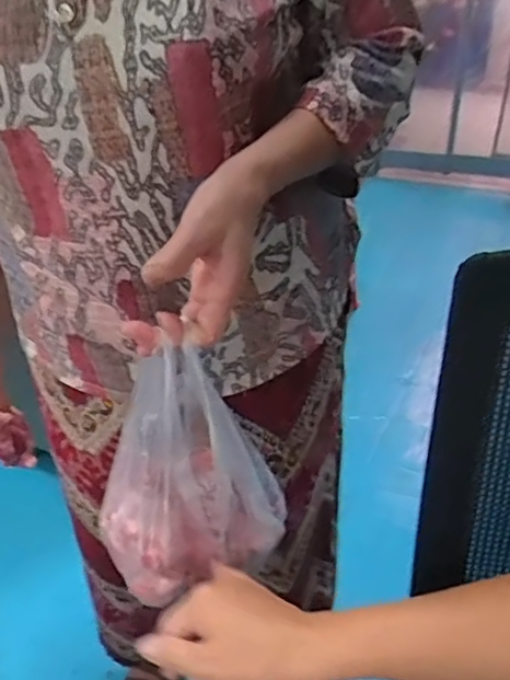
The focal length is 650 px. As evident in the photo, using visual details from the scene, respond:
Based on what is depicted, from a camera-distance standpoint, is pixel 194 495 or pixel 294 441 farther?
pixel 294 441

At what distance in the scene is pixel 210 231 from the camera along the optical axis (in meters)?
0.438

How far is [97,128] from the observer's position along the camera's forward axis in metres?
0.504

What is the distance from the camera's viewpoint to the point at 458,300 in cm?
42.3

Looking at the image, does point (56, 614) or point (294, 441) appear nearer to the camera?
point (294, 441)

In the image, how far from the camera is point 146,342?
1.548ft

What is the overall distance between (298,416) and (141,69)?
380 mm

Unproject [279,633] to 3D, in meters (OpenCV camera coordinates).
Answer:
(0.016, 0.188, 0.402)

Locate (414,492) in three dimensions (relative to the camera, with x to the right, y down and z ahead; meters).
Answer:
(0.423, 0.405, 1.695)

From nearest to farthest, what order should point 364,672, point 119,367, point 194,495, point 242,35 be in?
point 364,672 < point 242,35 < point 194,495 < point 119,367

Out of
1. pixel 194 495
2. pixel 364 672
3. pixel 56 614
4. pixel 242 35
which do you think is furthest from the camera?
pixel 56 614

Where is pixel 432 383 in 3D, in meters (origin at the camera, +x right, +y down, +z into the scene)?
(0.573, 0.143, 2.083)

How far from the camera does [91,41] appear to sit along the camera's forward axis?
49.1cm

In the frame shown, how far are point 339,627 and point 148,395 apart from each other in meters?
0.223

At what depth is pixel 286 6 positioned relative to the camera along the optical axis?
50.1cm

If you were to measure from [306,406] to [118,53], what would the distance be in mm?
391

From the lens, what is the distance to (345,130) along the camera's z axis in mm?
532

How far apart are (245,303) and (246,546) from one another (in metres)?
0.221

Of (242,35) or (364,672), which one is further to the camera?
(242,35)

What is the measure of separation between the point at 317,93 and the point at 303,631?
0.401m

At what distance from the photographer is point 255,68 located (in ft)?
1.656

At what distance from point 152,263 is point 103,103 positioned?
13.8cm

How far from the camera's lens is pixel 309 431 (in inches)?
28.34
